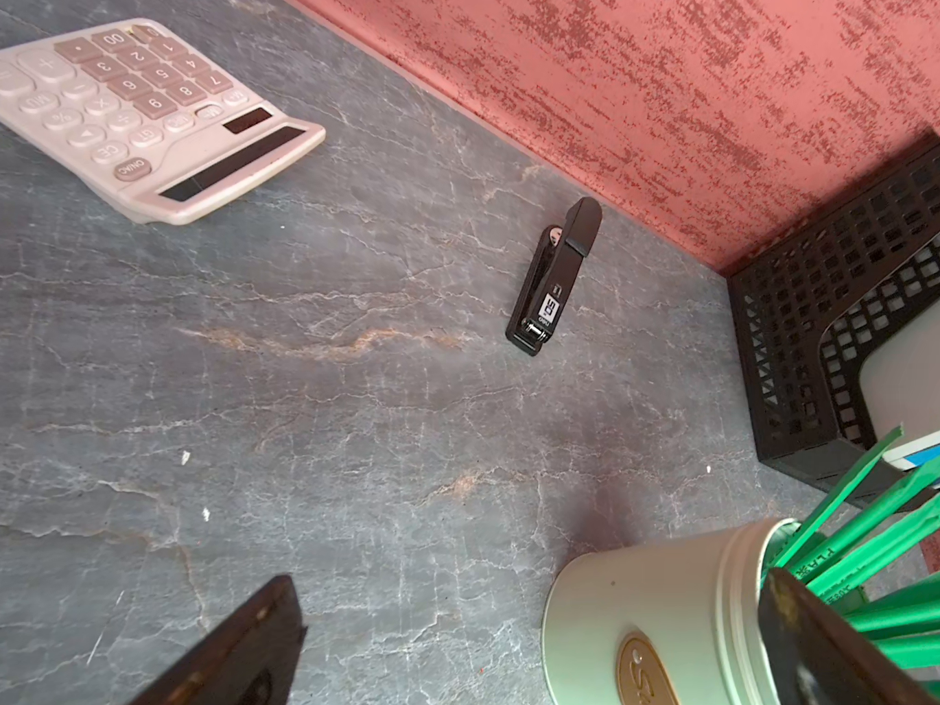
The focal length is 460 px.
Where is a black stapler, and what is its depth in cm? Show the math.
Location: (563, 243)
Opposite edges: (519, 346), (585, 197)
Apparent size = sqrt((585 - 519)**2 + (346 - 197)**2) = 163 px
Physical size ~ 14.6 cm
Distance = focal length * physical size / apparent size = 460 * 14.6 / 163 = 41.2 cm
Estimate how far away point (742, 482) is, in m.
0.485
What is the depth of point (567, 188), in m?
0.527
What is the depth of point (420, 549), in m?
0.279
